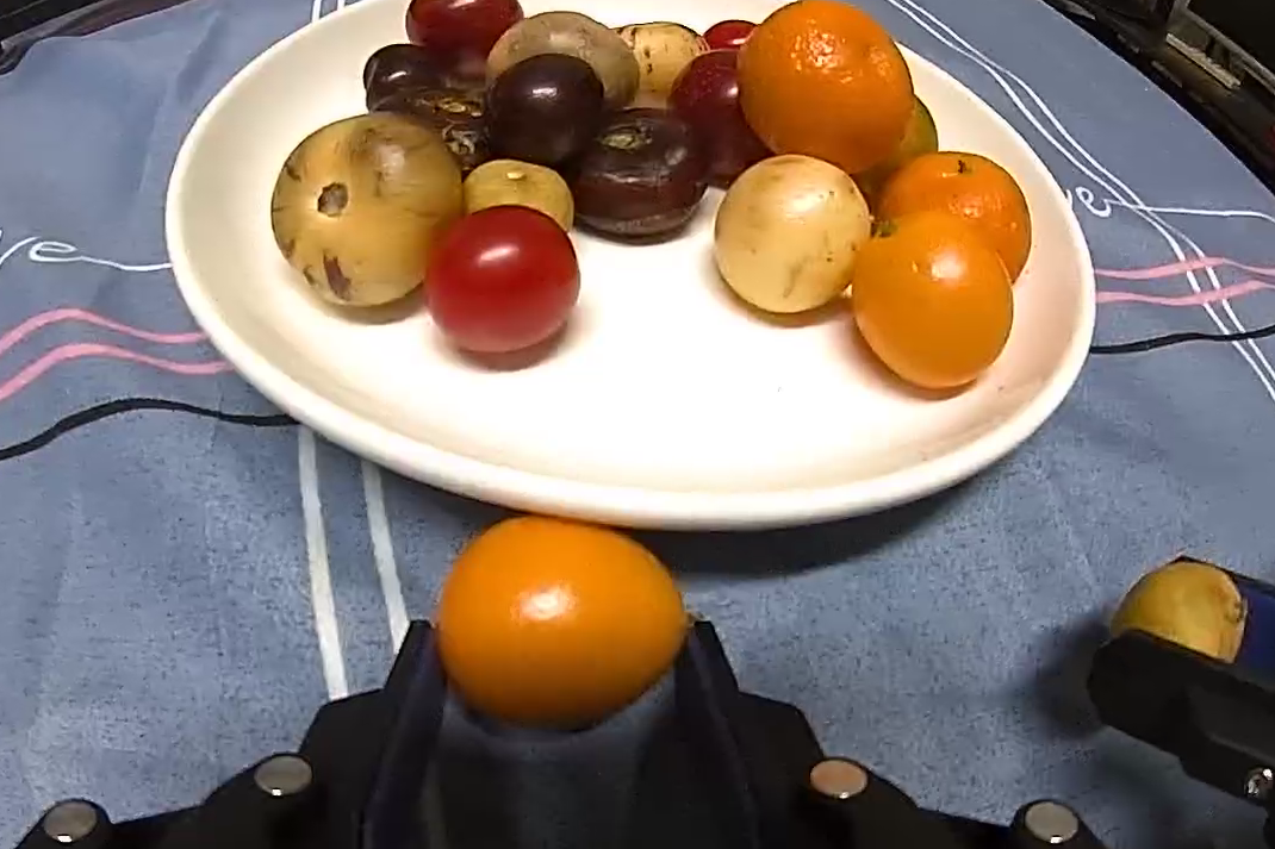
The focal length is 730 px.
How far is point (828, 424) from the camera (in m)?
0.153
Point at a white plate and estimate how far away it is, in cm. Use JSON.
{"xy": [679, 409], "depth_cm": 15.6}
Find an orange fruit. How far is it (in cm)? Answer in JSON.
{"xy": [560, 618], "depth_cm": 10.3}
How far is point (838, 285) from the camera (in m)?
0.156
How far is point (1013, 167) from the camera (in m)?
0.188
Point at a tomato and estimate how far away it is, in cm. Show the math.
Position in the image: (501, 274)
Edge pixels: (424, 288), (578, 271)
Size in pixels = √((578 − 424)² + (288 − 271)²) = 155 px
Physical size ≈ 3.2 cm
Distance from the camera = focal length × physical size ÷ size in pixels = 730 × 3.2 ÷ 155 = 15.1 cm
